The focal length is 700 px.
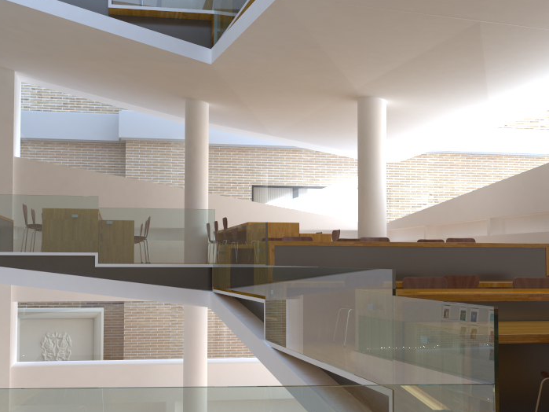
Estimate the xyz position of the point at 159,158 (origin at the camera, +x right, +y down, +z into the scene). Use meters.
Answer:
(-2.38, -0.98, 14.29)

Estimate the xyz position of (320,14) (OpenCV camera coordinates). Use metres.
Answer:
(0.47, -1.95, 7.25)

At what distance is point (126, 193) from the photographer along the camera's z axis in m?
13.9

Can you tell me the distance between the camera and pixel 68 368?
13340mm

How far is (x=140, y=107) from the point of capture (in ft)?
46.9

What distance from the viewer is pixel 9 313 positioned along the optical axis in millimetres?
13061

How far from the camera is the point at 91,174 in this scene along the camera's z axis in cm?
1373

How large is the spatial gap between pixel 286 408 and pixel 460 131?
369 inches

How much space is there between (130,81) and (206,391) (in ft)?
31.6

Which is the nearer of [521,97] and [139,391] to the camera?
[139,391]

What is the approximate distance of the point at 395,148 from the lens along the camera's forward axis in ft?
46.7

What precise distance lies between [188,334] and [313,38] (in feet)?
20.1

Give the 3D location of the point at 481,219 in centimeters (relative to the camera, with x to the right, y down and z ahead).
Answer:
(321, 22, 1110)

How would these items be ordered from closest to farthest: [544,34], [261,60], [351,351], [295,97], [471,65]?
1. [351,351]
2. [544,34]
3. [471,65]
4. [261,60]
5. [295,97]

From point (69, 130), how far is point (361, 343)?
34.4 feet

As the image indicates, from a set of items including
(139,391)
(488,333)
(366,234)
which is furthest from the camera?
(366,234)

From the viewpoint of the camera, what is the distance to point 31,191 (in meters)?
13.4

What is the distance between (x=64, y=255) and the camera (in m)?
9.22

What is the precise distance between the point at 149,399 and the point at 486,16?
5423 millimetres

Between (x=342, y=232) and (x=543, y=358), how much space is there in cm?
1042

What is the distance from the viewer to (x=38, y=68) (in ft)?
41.6

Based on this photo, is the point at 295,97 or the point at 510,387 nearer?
the point at 510,387

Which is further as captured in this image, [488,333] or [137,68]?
[137,68]
